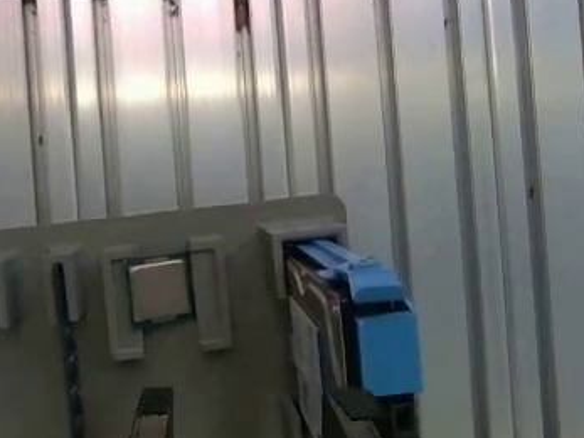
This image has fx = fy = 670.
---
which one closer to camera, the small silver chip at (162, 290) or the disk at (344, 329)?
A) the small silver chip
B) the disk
B)
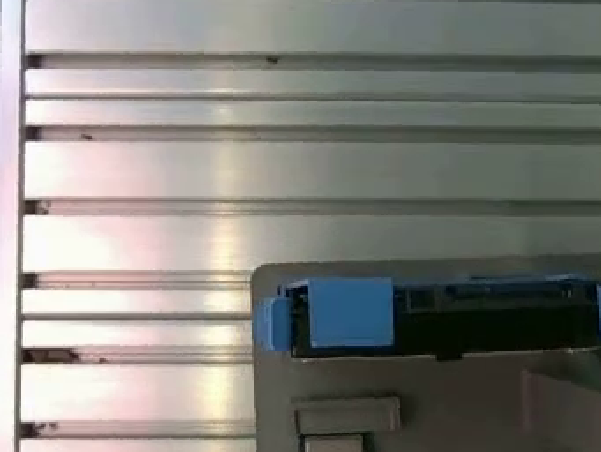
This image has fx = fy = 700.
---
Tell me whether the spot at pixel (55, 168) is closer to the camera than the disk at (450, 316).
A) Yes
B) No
B)
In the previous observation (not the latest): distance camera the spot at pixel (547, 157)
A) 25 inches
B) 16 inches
B)
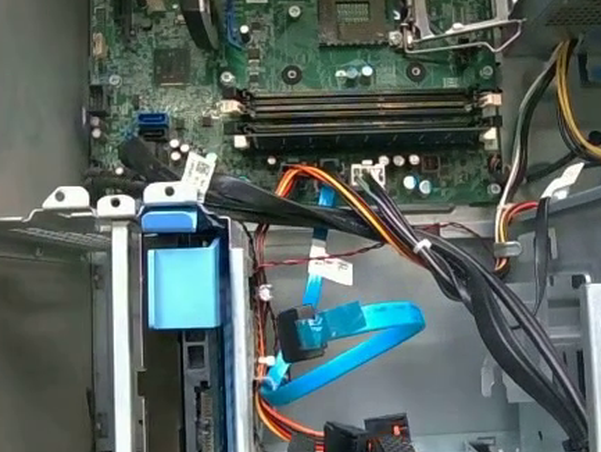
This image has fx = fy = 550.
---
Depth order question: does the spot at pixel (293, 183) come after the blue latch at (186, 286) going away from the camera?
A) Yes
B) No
A)
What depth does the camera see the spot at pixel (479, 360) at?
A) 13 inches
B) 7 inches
A)
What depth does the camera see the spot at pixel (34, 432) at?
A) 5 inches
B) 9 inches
B)
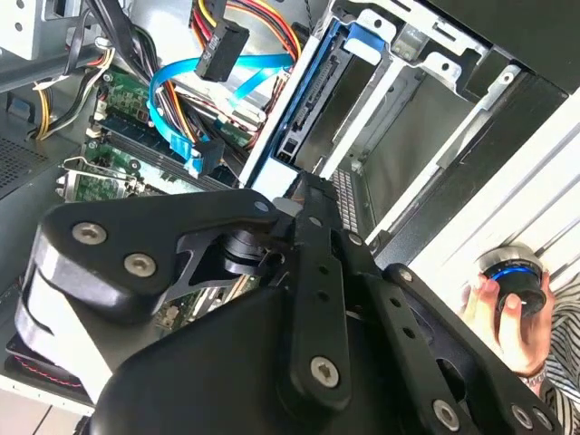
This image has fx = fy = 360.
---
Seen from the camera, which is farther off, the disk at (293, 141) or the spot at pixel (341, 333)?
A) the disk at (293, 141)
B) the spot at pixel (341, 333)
A)
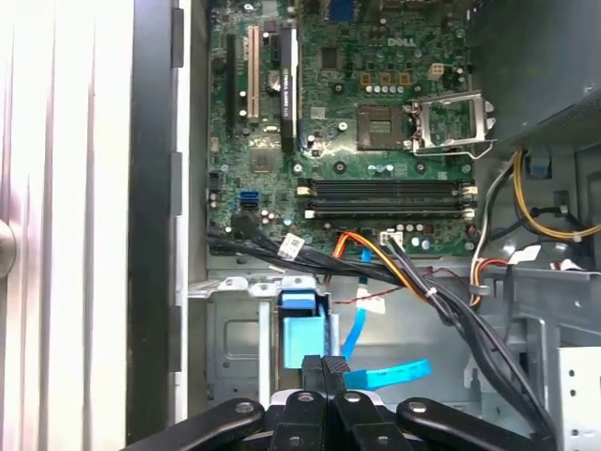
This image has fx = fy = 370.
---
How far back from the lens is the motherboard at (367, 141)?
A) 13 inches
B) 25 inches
A)
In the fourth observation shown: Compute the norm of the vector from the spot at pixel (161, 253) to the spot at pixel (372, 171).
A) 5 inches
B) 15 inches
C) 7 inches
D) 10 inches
D)
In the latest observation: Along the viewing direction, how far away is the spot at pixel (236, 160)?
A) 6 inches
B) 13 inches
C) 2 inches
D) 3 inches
B)
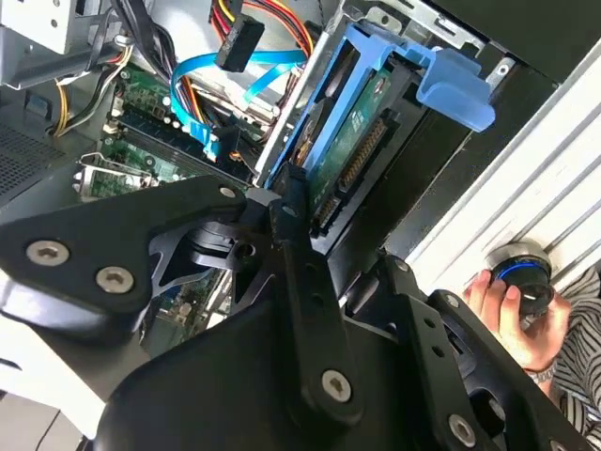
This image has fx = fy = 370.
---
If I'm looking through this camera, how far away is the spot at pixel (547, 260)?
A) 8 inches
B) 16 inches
B)
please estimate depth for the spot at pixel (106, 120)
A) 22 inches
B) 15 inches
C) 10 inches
B)
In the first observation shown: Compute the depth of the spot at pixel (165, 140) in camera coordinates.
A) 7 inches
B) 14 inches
B)
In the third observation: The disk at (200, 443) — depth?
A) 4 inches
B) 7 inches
B)
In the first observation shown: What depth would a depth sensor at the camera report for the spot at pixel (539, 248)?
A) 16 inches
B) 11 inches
A)
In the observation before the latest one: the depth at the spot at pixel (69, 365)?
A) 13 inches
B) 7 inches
A)
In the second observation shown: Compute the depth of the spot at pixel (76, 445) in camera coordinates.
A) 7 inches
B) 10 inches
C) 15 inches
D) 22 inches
C)
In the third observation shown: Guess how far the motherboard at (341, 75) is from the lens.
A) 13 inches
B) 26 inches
A)
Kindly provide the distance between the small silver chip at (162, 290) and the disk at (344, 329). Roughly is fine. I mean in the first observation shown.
6 inches
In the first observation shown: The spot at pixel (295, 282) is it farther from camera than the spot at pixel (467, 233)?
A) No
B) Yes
A)
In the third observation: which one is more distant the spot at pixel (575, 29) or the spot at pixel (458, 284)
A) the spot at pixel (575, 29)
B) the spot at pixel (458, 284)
A)
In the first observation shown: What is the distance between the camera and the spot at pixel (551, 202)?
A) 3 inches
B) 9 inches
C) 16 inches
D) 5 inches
C)
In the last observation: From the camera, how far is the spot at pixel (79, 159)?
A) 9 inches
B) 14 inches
B)
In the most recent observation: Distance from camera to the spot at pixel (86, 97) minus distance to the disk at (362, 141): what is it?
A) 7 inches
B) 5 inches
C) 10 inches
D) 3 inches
C)
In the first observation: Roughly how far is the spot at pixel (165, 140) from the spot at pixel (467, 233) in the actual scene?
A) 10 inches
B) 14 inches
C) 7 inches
C)
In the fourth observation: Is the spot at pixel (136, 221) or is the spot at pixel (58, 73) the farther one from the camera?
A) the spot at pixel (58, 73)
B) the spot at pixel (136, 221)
A)
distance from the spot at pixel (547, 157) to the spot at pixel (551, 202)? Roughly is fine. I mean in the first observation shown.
1 inch
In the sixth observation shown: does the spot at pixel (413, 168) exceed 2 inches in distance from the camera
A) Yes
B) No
A)
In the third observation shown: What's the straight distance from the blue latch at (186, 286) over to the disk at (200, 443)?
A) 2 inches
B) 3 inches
A)
